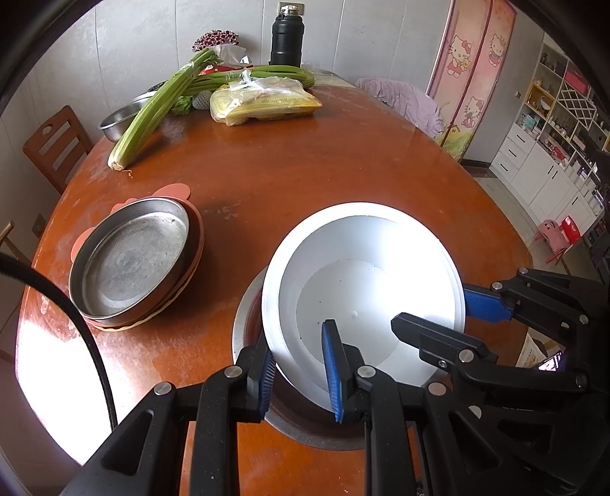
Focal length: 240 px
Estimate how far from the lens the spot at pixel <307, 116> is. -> 16.5 in
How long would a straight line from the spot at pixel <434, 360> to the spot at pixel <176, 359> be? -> 7.1 in
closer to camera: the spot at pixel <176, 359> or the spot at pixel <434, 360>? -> The spot at pixel <434, 360>
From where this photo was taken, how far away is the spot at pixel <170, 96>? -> 12.6 in
